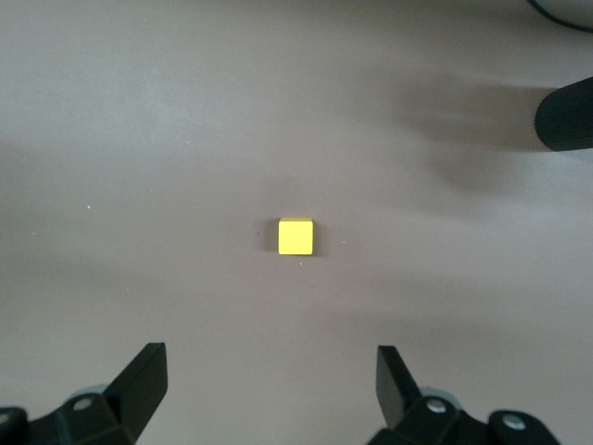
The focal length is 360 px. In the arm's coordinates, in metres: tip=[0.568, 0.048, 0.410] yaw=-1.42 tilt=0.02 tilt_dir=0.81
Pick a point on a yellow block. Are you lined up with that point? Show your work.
Yellow block: pixel (295, 231)
Spot straight below the gripper: (292, 240)
Error right in the picture ≈ 0.003 m
Error up in the picture ≈ 0.013 m
Picture right, in the arm's axes = (cos(yaw), sin(yaw)) = (cos(-1.42), sin(-1.42)) = (0.150, -0.989)
Picture up, in the arm's axes = (-sin(yaw), cos(yaw)) = (0.989, 0.150)
Move = error right × picture right + error up × picture up = 0.003 × (0.150, -0.989) + 0.013 × (0.989, 0.150) = (0.013, -0.001) m
New position = tip + move = (0.568, 0.048) + (0.013, -0.001) = (0.581, 0.047) m
Length of the move = √(0.013² + (-0.001)²) = 0.013 m
Lined up (within 0.02 m)? 0.013 < 0.02, so yes
